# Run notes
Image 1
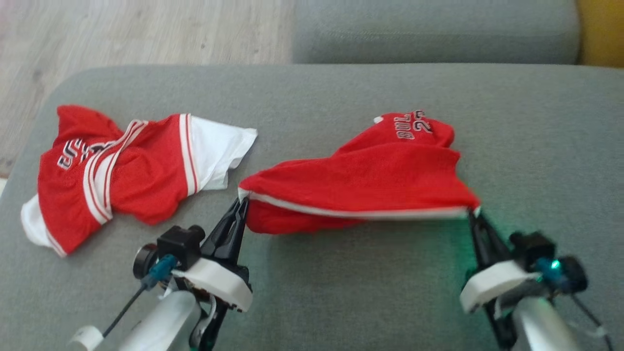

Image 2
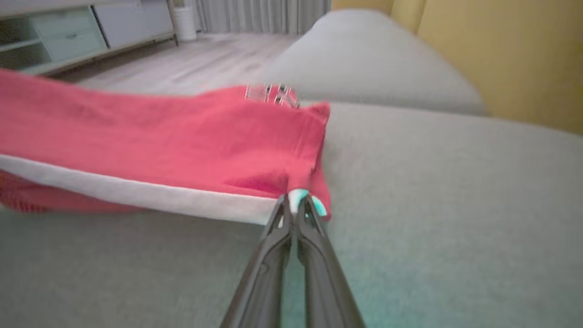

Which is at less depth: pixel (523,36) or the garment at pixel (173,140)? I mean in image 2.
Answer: The garment at pixel (173,140)
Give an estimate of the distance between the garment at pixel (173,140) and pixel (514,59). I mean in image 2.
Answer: 64.7 cm
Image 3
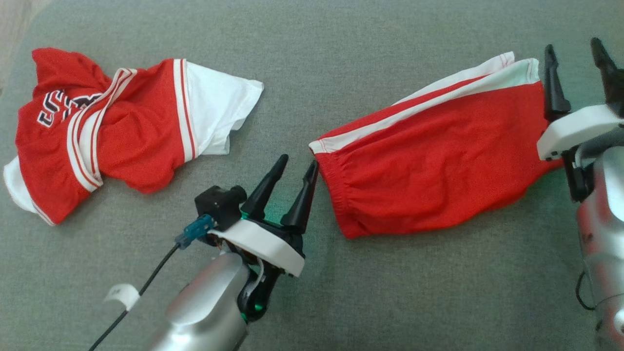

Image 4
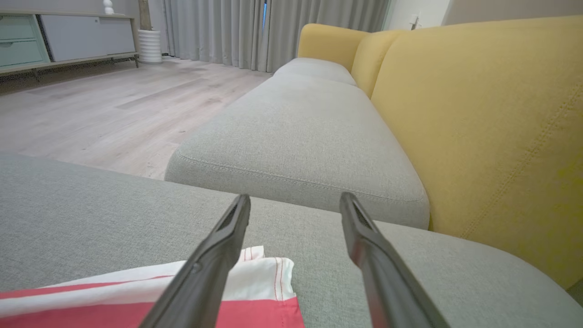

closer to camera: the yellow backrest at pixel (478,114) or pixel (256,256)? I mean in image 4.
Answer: Pixel (256,256)
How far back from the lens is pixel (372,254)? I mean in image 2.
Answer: 14.2 cm
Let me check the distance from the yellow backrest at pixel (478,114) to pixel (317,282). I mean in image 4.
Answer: 43.9 cm
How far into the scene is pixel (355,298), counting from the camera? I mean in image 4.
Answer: 19.3 cm
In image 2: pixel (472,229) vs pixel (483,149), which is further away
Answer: Pixel (483,149)
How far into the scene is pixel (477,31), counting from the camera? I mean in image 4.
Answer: 50.0 cm
